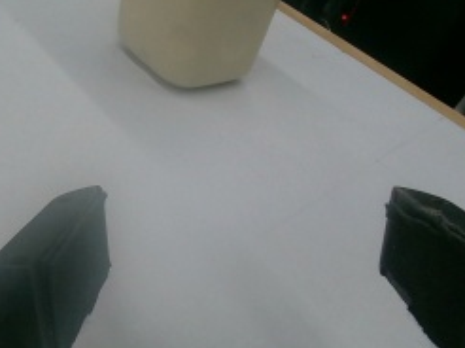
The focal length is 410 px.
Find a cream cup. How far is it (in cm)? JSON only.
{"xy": [197, 21], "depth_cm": 23.3}
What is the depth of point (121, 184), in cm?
19.5
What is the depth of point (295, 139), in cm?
27.3
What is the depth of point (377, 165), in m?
0.28
